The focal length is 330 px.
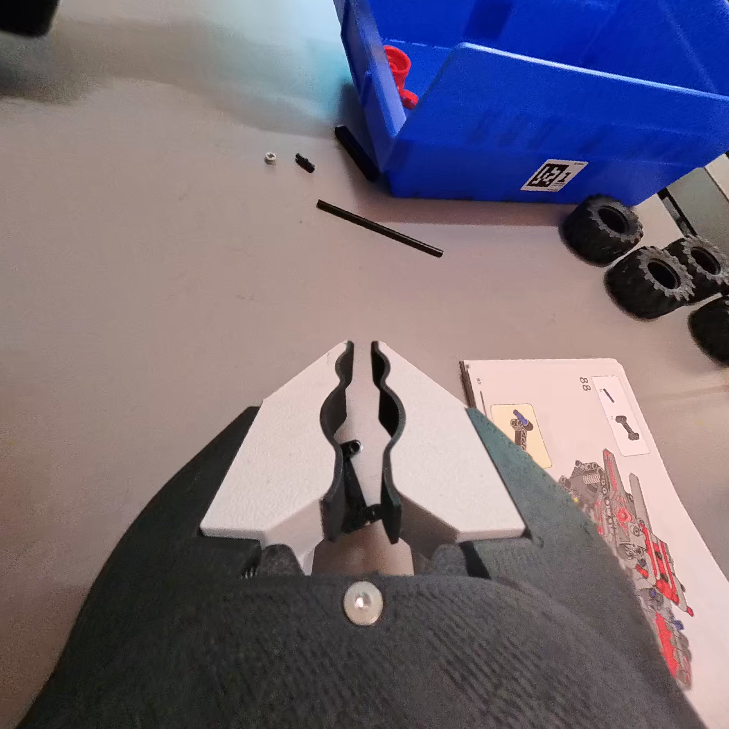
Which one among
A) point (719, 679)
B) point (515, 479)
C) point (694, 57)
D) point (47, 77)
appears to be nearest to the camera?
point (515, 479)

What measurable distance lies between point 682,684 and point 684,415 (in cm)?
16.3

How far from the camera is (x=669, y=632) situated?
0.525 feet

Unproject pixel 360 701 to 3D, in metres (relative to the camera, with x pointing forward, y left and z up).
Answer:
(0.039, 0.001, -0.042)

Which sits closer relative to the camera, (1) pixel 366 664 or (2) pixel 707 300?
(1) pixel 366 664

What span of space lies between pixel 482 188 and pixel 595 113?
7.6 cm

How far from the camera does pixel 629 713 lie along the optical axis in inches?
1.53

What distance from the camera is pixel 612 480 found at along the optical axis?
0.197m

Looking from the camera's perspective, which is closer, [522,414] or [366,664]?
[366,664]

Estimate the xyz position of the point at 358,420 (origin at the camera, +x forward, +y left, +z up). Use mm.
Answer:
(179, 4, -31)

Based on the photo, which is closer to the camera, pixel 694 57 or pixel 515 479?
pixel 515 479

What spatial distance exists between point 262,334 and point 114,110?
0.194 meters

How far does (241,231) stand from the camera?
21.1cm

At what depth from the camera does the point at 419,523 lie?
6.8 centimetres

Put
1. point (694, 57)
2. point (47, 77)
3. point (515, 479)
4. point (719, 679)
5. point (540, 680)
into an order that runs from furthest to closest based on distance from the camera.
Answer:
point (694, 57) → point (47, 77) → point (719, 679) → point (515, 479) → point (540, 680)

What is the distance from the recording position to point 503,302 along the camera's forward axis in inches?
9.44

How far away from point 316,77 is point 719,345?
400 millimetres

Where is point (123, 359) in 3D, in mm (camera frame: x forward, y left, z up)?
(163, 120, 2)

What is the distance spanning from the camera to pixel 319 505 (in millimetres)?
68

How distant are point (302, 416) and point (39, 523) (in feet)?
0.426

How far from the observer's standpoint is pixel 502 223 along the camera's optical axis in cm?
27.6

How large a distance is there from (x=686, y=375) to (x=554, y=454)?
0.498 feet

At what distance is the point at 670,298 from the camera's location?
0.249 metres
